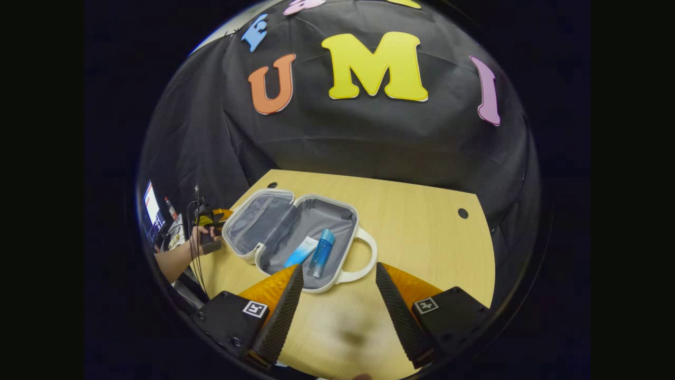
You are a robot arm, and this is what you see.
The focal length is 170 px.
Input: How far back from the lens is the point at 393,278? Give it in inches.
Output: Somewhere near 4.5 inches.
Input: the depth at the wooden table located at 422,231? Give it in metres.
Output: 0.482 metres or so.
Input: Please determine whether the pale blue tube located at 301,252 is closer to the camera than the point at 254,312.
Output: nope
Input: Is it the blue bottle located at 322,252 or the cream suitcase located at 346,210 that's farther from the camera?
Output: The cream suitcase is the farther one.
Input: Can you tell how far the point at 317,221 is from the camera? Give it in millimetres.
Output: Approximately 535 millimetres.
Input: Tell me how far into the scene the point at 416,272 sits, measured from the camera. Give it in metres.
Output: Looks like 0.382 metres.
